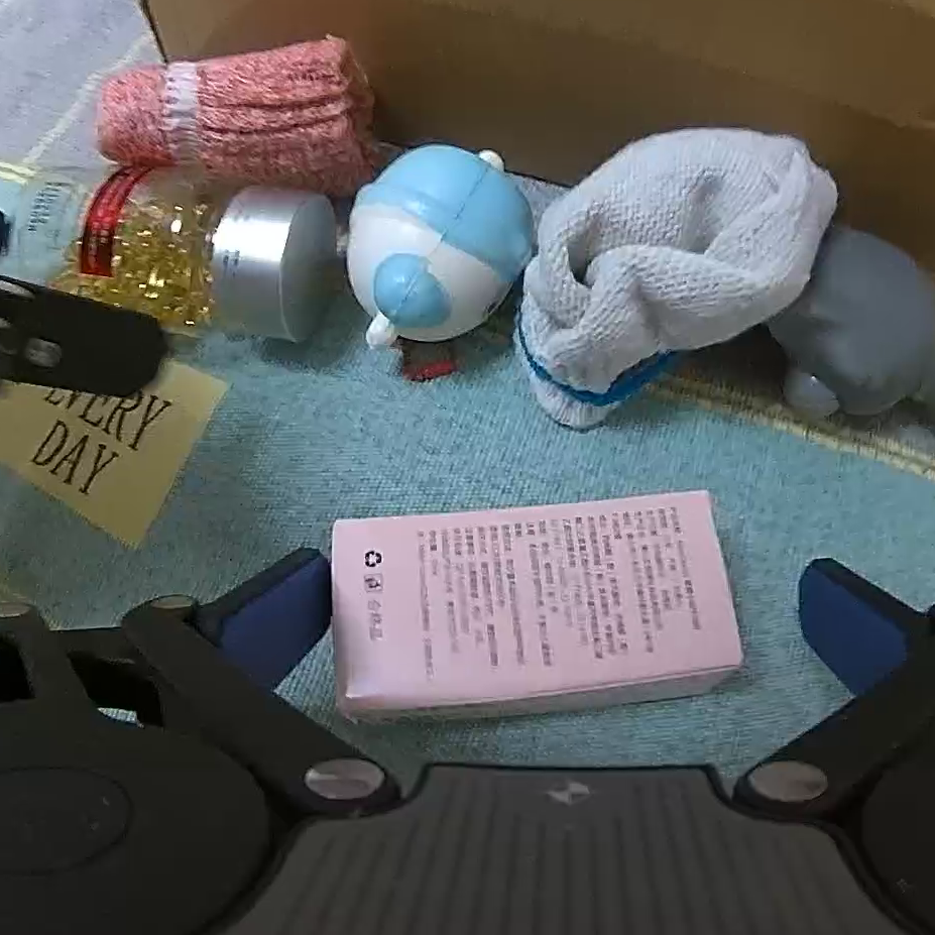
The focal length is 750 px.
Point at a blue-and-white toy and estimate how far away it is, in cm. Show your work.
Pixel: (440, 235)
Edge pixels: (430, 145), (449, 338)
Span in pixels = sqrt((449 - 430)^2 + (338 - 145)^2) = 194 px
Actual span ≈ 4.8 cm
Distance from the camera = focal length * actual span / span in pixels = 750 * 4.8 / 194 = 18.6 cm
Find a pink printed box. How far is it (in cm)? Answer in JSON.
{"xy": [569, 604], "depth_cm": 13.0}
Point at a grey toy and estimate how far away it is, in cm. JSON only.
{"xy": [871, 336], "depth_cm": 16.4}
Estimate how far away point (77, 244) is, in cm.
16.2
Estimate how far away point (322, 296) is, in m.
0.191
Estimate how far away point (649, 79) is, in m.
0.177
